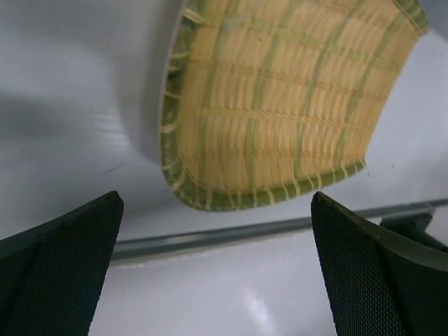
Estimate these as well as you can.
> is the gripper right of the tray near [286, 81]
no
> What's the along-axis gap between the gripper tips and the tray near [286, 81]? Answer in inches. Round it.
4 in
